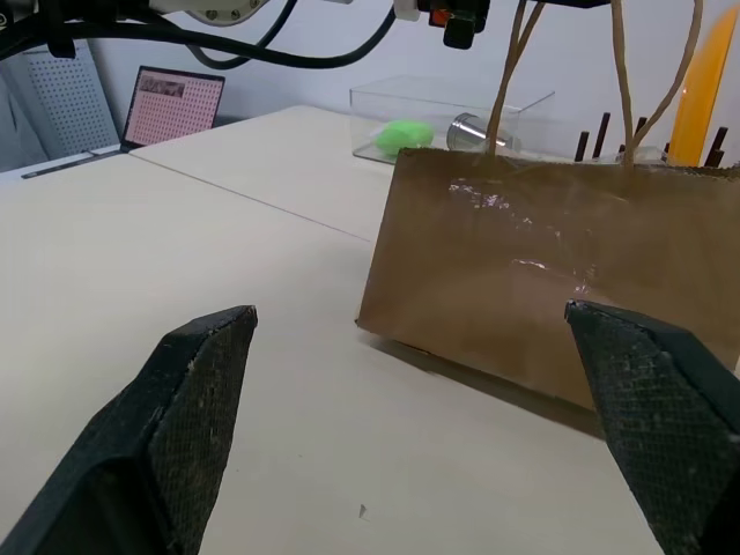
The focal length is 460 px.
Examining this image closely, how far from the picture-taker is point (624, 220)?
23.6 centimetres

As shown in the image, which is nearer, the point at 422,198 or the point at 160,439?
the point at 160,439

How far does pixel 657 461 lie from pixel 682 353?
0.018 m

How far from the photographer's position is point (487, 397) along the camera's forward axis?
270 millimetres

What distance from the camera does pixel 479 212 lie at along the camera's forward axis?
26.9 cm

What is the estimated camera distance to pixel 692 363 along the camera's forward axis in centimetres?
6.8

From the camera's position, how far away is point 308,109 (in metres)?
0.862

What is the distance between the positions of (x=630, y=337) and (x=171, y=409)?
0.248 ft

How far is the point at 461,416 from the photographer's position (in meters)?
0.259

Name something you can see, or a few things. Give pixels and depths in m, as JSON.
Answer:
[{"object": "bag", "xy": [554, 266], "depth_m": 0.252}]

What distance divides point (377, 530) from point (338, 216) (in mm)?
331

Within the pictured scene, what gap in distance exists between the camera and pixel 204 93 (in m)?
1.122

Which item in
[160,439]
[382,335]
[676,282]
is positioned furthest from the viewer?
[382,335]

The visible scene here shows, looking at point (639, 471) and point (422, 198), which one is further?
point (422, 198)

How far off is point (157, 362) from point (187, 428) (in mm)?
12

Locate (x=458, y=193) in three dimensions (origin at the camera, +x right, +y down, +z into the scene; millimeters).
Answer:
(57, -50, 274)

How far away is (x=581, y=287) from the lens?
0.803 ft

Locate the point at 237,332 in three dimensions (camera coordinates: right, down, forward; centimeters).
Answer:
(-2.5, 1.1, 9.1)
